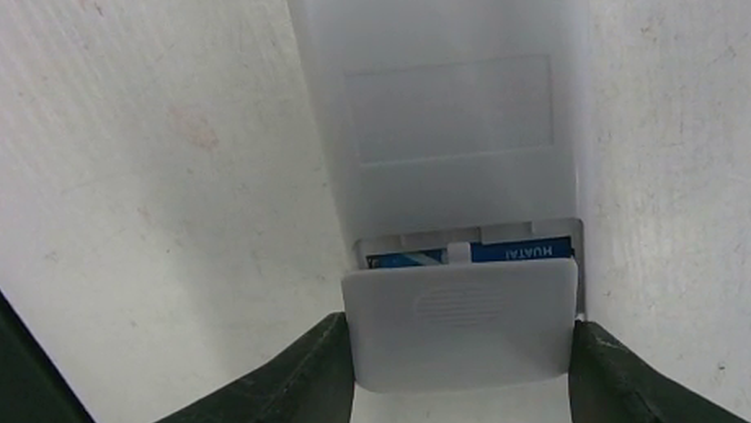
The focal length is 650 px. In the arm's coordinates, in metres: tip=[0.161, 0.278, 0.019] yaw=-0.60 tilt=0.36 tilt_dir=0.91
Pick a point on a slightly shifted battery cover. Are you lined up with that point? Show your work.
Slightly shifted battery cover: at (474, 324)
Spot straight below the gripper: (460, 333)
Offset right in the picture ≈ 0.002 m
Offset up in the picture ≈ 0.008 m
Picture right, in the arm's axes = (cos(yaw), sin(yaw)) = (cos(-0.60), sin(-0.60)) = (0.825, -0.565)
Picture up, in the arm's axes = (-sin(yaw), cos(yaw)) = (0.565, 0.825)
Move = offset right * picture right + offset up * picture up = 0.002 * (0.825, -0.565) + 0.008 * (0.565, 0.825) = (0.006, 0.005) m
Goal = tip + move = (0.161, 0.278) + (0.006, 0.005) = (0.167, 0.283) m
Distance to move = sqrt(0.006^2 + 0.005^2) = 0.008 m
Lined up (within 0.02 m)? 0.008 < 0.02, so yes
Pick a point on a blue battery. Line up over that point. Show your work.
Blue battery: at (544, 247)
Spot straight below the gripper: (460, 333)
Offset right in the picture ≈ 0.018 m
Offset up in the picture ≈ 0.023 m
Picture right, in the arm's axes = (cos(yaw), sin(yaw)) = (cos(-0.60), sin(-0.60)) = (0.825, -0.565)
Picture up, in the arm's axes = (-sin(yaw), cos(yaw)) = (0.565, 0.825)
Move = offset right * picture right + offset up * picture up = 0.018 * (0.825, -0.565) + 0.023 * (0.565, 0.825) = (0.028, 0.009) m
Goal = tip + move = (0.161, 0.278) + (0.028, 0.009) = (0.189, 0.287) m
Distance to move = sqrt(0.028^2 + 0.009^2) = 0.029 m
Already lined up (within 0.02 m)? 0.029 >= 0.02, so no
